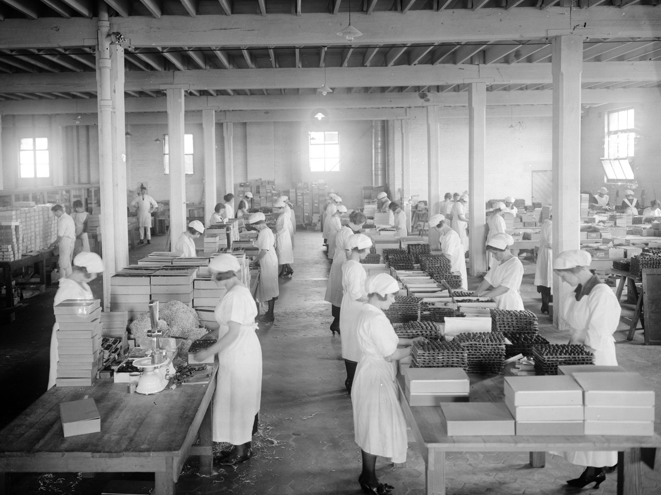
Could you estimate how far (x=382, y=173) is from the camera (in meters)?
26.8

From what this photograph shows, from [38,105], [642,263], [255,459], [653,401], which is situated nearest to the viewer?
[653,401]

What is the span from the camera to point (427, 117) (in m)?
20.4

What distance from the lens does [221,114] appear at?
23.9m

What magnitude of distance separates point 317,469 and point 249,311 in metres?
1.42

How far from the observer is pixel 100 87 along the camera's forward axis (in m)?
8.98

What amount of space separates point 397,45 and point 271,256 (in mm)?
5140

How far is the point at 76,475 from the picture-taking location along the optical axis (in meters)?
5.15

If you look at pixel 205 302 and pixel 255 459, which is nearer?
pixel 255 459

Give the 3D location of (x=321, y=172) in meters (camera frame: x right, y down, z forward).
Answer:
(-0.41, -3.25, 27.86)

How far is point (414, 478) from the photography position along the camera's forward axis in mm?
5168

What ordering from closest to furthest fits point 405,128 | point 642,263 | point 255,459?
point 255,459 → point 642,263 → point 405,128

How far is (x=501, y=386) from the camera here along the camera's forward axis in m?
4.48

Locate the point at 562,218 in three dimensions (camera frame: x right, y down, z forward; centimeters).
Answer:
(347, -44, 992)

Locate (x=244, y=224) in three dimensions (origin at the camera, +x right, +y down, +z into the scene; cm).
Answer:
(-236, -64, 1761)

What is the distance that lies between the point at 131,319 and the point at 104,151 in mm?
3307

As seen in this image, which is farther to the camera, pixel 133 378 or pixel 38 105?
pixel 38 105

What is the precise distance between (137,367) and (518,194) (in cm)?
2551

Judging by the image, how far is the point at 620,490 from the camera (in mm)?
3882

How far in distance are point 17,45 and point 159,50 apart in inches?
121

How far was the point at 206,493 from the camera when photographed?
4857 millimetres

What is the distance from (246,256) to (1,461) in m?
7.60

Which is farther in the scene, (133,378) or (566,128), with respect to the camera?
(566,128)
